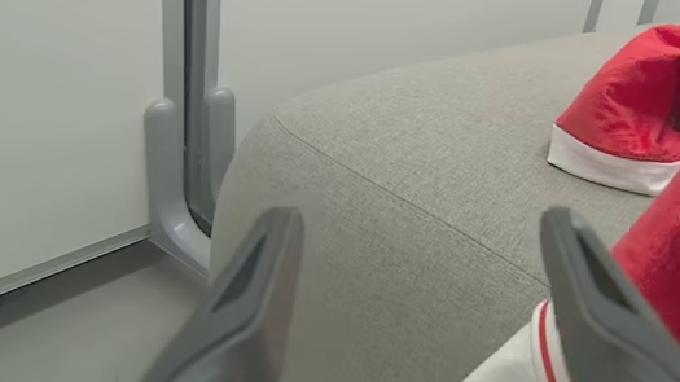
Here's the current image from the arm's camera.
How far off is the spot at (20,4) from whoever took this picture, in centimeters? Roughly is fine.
approximately 61 cm
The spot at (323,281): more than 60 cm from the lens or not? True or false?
false
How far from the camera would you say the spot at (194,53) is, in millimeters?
approximately 769 mm
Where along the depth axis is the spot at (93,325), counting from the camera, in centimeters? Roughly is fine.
approximately 78 cm
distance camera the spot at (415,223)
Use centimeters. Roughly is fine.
approximately 41 cm
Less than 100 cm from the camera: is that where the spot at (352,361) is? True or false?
true
